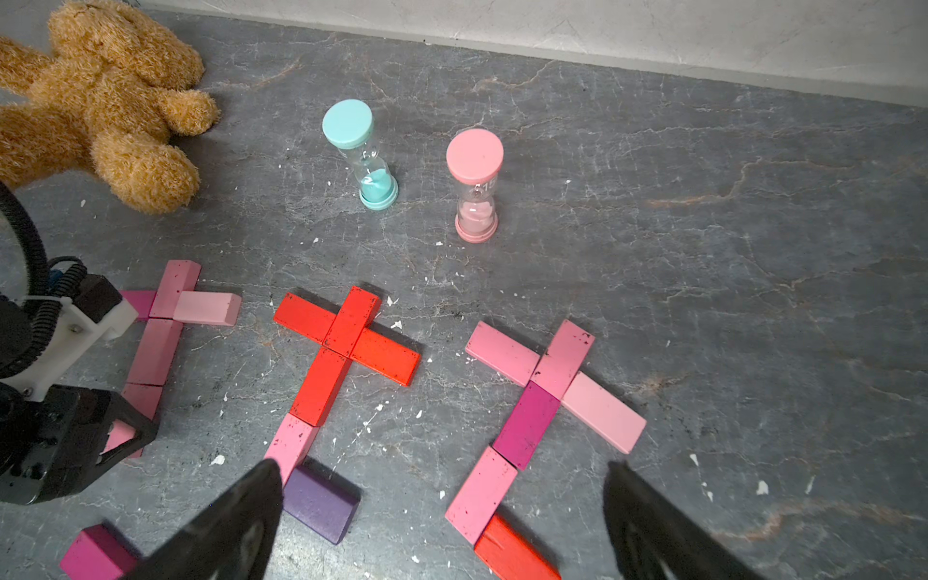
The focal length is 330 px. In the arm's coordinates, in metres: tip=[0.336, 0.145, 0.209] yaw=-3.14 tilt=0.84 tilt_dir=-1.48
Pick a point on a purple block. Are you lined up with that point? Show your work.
Purple block: at (517, 442)
Spot straight below the gripper: (471, 444)
Offset right in the picture: about 0.038 m
Offset up in the picture: about 0.003 m
Picture right, in the arm's axes = (cos(yaw), sin(yaw)) = (cos(-3.14), sin(-3.14)) = (-1.000, -0.002)
Picture up, in the arm's axes = (-sin(yaw), cos(yaw)) = (0.002, -1.000)
Move = offset right * picture right + offset up * picture up = 0.038 * (-1.000, -0.002) + 0.003 * (0.002, -1.000) = (-0.038, -0.003) m
New position = tip + move = (0.336, 0.145) + (-0.038, -0.003) = (0.298, 0.142) m
Distance to move = sqrt((-0.038)^2 + (-0.003)^2) = 0.038 m
Lined up (within 0.02 m)? 0.038 >= 0.02, so no
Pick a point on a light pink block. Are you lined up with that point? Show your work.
Light pink block: at (491, 347)
Spot straight below the gripper: (471, 444)
Offset right in the picture: about 0.019 m
Offset up in the picture: about 0.075 m
Picture right, in the arm's axes = (cos(yaw), sin(yaw)) = (cos(-3.14), sin(-3.14)) = (-1.000, -0.002)
Picture up, in the arm's axes = (-sin(yaw), cos(yaw)) = (0.002, -1.000)
Move = offset right * picture right + offset up * picture up = 0.019 * (-1.000, -0.002) + 0.075 * (0.002, -1.000) = (-0.019, -0.075) m
New position = tip + move = (0.336, 0.145) + (-0.019, -0.075) = (0.317, 0.070) m
Distance to move = sqrt((-0.019)^2 + (-0.075)^2) = 0.077 m
Lined up (within 0.02 m)? 0.077 >= 0.02, so no
